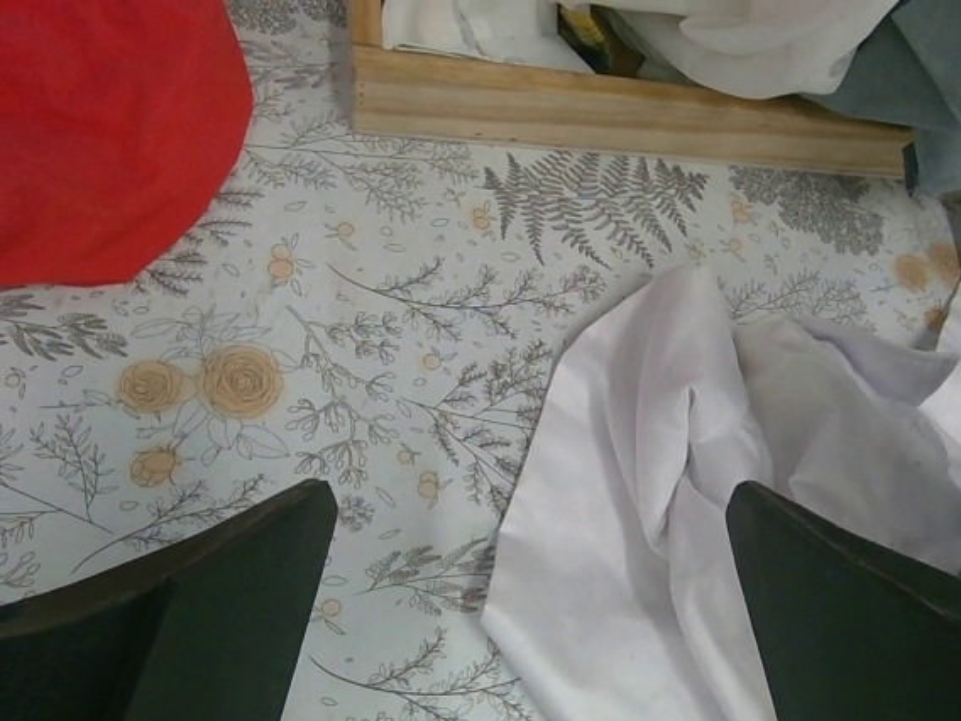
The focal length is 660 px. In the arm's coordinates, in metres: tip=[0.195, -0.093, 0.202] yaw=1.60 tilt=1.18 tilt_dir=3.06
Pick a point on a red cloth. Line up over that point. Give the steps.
Red cloth: pixel (126, 93)
Spot straight below the gripper: (428, 560)
Error right in the image ≈ -0.164 m
Error up in the image ≈ 0.217 m
Image right, in the arm's axes = (cos(yaw), sin(yaw)) = (cos(1.60), sin(1.60)) = (-0.029, 1.000)
Image up, in the arm's axes = (-sin(yaw), cos(yaw)) = (-1.000, -0.029)
Move = error right * image right + error up * image up = -0.164 * (-0.029, 1.000) + 0.217 * (-1.000, -0.029) = (-0.212, -0.170) m
New position = tip + move = (0.195, -0.093) + (-0.212, -0.170) = (-0.017, -0.263) m
Distance to move = sqrt((-0.212)^2 + (-0.170)^2) = 0.272 m
Already lined up (within 0.02 m)? 0.272 >= 0.02, so no
